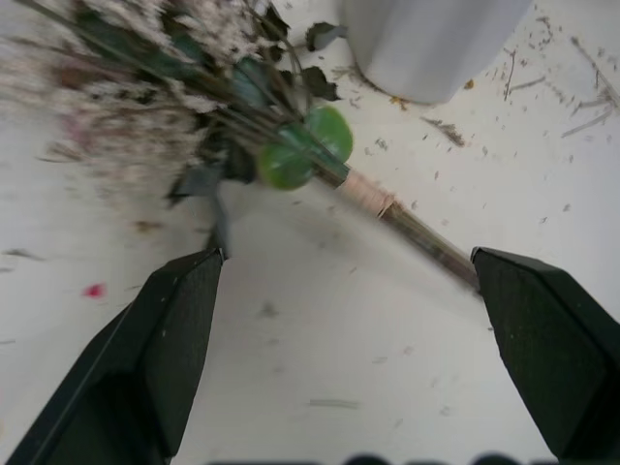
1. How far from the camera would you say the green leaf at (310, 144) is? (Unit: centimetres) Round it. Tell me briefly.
Somewhere near 16 centimeters.
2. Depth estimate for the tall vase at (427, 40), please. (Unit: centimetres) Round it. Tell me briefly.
Approximately 16 centimeters.
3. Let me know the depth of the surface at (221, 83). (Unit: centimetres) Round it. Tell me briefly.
14 centimeters, roughly.
